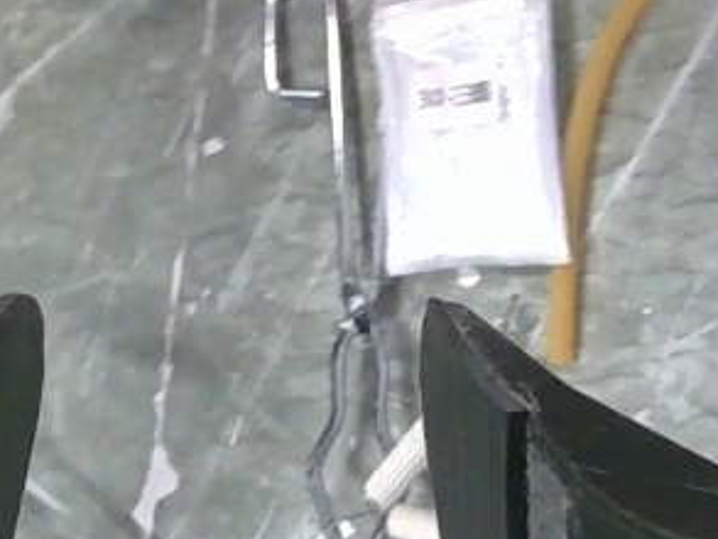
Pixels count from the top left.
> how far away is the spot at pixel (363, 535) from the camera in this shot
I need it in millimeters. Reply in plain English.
Relative to the camera, the spot at pixel (363, 535) sits at a depth of 353 millimeters.
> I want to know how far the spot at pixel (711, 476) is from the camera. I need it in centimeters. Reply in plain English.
The depth of the spot at pixel (711, 476) is 8.7 centimeters.
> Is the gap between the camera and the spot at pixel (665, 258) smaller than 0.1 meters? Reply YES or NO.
NO
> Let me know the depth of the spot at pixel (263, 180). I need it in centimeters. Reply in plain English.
The spot at pixel (263, 180) sits 37.6 centimeters from the camera.
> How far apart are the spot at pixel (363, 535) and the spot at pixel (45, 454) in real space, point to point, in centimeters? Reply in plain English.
The distance of the spot at pixel (363, 535) from the spot at pixel (45, 454) is about 15.2 centimeters.
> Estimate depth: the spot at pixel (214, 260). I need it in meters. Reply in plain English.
The spot at pixel (214, 260) lies at roughly 0.387 meters from the camera.
